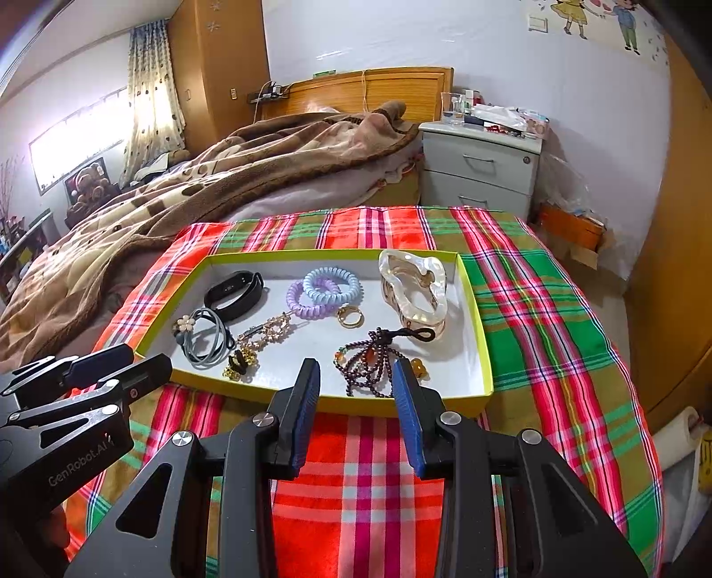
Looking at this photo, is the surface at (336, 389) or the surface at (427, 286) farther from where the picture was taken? the surface at (427, 286)
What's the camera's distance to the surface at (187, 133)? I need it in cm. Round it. 175 centimeters
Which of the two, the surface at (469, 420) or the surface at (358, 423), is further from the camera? the surface at (358, 423)
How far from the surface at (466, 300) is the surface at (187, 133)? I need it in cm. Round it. 263 centimeters
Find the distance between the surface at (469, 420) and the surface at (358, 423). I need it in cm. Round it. 11 centimeters
